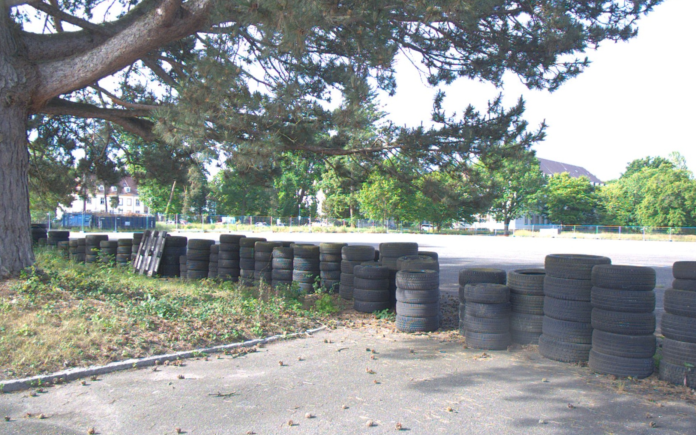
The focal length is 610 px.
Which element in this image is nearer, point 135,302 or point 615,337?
point 615,337

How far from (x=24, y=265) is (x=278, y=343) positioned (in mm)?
4036

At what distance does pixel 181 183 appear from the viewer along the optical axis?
15.8m

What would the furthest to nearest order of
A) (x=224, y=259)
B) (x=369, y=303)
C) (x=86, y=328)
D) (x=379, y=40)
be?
1. (x=224, y=259)
2. (x=369, y=303)
3. (x=86, y=328)
4. (x=379, y=40)

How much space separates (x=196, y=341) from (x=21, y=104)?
177 inches

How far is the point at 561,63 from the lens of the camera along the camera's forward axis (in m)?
9.25

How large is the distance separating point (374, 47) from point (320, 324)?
16.9 ft

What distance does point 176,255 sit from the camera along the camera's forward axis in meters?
15.9

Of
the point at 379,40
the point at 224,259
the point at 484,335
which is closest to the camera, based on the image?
the point at 379,40

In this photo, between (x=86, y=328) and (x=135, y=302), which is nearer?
(x=86, y=328)

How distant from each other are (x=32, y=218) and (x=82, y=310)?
2.27m

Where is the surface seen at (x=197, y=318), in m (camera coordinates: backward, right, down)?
(-7.75, -1.92, 1.24)

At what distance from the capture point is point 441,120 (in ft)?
38.2

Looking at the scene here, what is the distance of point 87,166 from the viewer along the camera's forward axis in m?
15.2

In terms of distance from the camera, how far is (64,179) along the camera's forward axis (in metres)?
15.2

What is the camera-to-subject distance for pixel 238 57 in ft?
18.3

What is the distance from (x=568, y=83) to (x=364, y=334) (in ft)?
16.2

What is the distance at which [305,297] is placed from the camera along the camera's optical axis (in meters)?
10.7

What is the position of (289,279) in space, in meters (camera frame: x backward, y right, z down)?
(-12.84, -1.24, 1.26)

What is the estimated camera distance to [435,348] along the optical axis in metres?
7.41

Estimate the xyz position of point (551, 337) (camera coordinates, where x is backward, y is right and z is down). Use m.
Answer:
(-7.05, 2.39, 1.34)

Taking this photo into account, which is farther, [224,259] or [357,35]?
[224,259]

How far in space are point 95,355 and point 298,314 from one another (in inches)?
133
